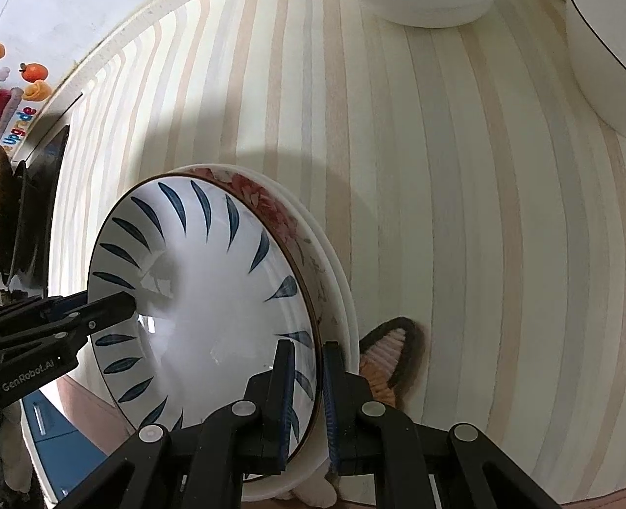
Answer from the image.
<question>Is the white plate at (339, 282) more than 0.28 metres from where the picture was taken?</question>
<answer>No.</answer>
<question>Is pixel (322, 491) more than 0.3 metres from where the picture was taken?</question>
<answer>No.</answer>
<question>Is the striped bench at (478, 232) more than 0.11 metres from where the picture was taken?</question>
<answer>Yes.</answer>
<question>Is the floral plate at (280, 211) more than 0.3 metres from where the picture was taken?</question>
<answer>No.</answer>
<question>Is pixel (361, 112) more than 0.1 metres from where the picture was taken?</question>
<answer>Yes.</answer>
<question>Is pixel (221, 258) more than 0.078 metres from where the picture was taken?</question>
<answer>Yes.</answer>
